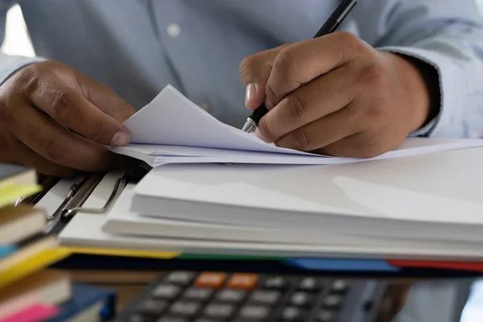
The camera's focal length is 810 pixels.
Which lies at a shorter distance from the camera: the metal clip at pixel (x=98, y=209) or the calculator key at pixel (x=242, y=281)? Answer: the calculator key
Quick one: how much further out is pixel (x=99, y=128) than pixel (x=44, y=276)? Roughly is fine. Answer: approx. 19 centimetres
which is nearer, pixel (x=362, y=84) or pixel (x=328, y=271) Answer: pixel (x=328, y=271)
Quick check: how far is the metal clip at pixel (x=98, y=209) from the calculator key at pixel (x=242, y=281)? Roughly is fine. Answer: approx. 11 centimetres
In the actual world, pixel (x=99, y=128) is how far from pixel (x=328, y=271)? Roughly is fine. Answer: approx. 18 centimetres
